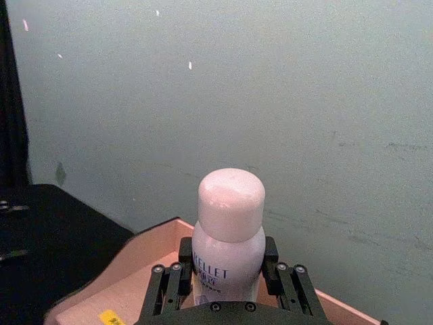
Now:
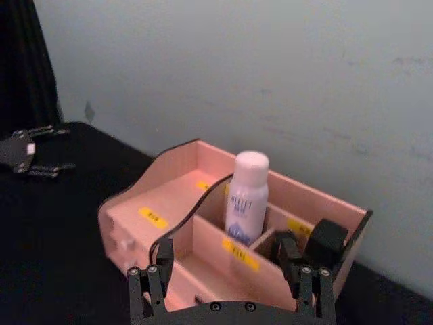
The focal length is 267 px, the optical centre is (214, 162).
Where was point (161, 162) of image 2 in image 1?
[132, 247]
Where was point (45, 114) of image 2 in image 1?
[11, 175]
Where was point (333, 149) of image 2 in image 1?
[328, 234]
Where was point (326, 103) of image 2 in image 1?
[318, 184]
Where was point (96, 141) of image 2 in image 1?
[64, 207]
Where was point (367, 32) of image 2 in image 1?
[357, 115]
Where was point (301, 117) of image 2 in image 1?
[291, 197]
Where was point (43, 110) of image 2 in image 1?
[10, 169]
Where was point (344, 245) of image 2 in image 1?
out of view
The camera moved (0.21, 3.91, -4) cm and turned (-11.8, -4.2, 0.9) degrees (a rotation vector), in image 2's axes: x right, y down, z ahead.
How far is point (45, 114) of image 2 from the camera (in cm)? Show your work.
Match in image 1: (11, 175)
Lens distortion: small
Corrected for the turn = (11, 175) rotated by (11.8, 4.2, -0.9) degrees = (38, 123)
Shift in y = 123 - 114 = 9 px, too small to triangulate
Estimated depth ≈ 93.5 cm
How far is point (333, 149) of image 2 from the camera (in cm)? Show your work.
Match in image 1: (328, 234)
Lens distortion: small
Corrected for the turn = (328, 234) rotated by (11.8, 4.2, -0.9) degrees = (348, 177)
Shift in y = 177 - 149 = 28 px
Pixels from centre = 177 - 162 = 15 px
Depth = (focal length × move down - pixels from centre × move ahead) / shift = (267 × 3.91 - 15 × (-4)) / 28 = (1043.97 - (-60)) / 28 = 1103.97 / 28 = 39.4 cm
